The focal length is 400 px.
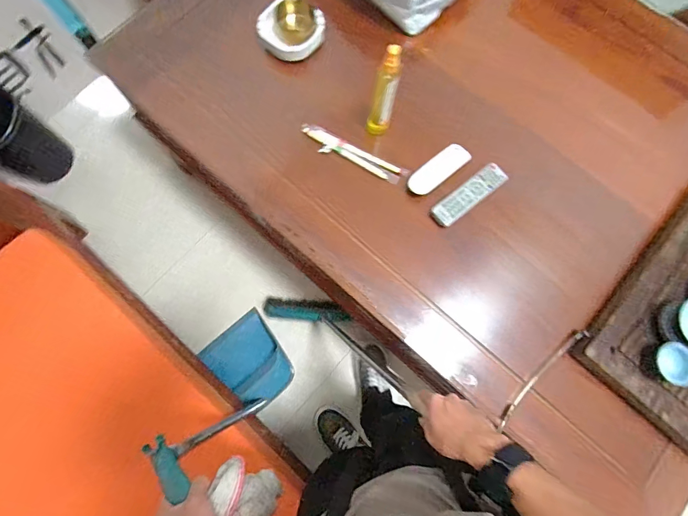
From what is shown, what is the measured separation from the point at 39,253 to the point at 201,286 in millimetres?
518

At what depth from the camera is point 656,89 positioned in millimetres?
1022

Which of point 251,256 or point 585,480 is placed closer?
point 585,480

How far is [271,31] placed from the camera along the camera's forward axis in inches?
33.04

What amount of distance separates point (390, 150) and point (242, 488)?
3.247ft

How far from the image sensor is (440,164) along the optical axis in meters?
0.796

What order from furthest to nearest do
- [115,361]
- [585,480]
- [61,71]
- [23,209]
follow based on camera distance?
[61,71] → [115,361] → [23,209] → [585,480]

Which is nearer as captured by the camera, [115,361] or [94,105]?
[115,361]

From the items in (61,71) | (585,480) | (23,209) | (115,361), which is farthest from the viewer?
(61,71)

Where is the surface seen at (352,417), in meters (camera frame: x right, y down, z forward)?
(0.025, 0.453, 1.128)

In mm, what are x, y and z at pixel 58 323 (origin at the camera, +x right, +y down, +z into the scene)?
(-719, 166, 1004)

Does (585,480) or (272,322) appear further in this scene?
(272,322)

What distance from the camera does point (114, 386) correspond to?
3.715 feet

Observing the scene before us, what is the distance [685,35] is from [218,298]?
1473 millimetres

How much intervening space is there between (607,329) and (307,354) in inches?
31.16

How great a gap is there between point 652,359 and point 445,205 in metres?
0.446

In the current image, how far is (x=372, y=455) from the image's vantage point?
1062 mm

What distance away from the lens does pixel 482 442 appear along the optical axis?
0.425 meters

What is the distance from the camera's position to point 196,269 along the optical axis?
1.353 m

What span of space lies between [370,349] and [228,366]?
16.30 inches

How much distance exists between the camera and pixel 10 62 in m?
1.140

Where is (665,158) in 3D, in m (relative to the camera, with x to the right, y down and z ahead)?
(0.846, -0.263, 1.046)

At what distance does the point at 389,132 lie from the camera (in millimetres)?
1204
